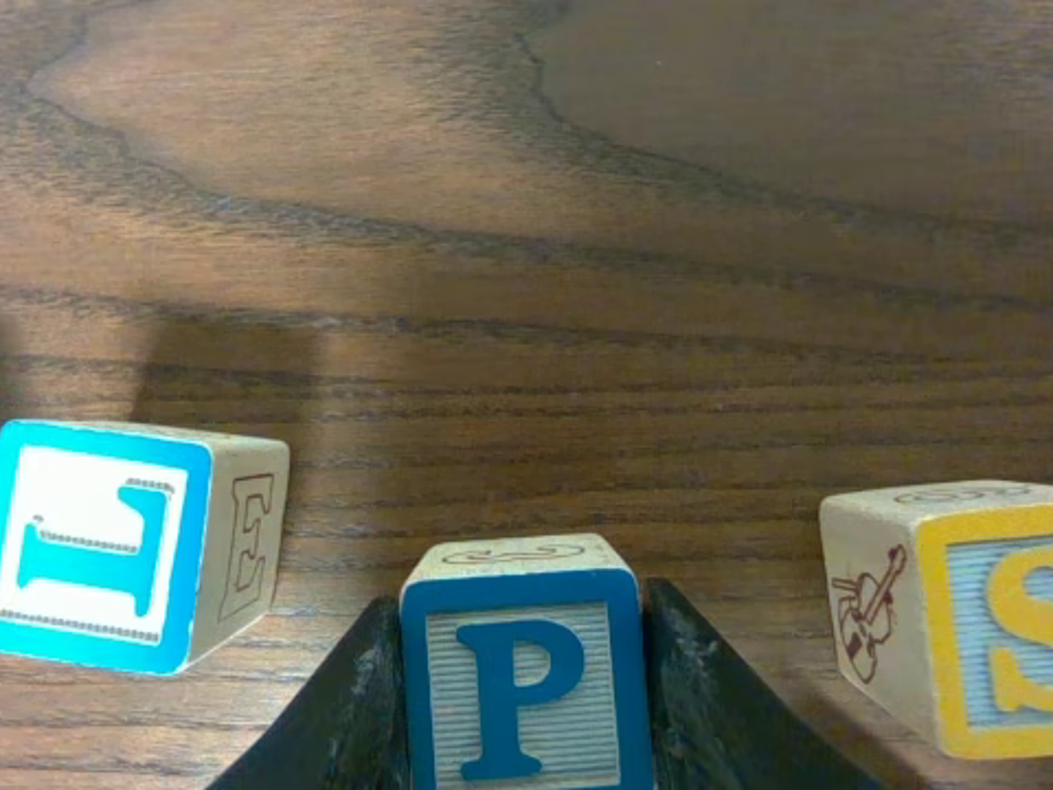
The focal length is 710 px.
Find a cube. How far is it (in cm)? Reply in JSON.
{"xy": [518, 604], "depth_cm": 8.4}
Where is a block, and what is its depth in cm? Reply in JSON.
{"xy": [1001, 600], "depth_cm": 8.7}
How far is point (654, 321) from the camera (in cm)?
12.2
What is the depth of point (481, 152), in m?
0.125
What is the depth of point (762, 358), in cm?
12.0
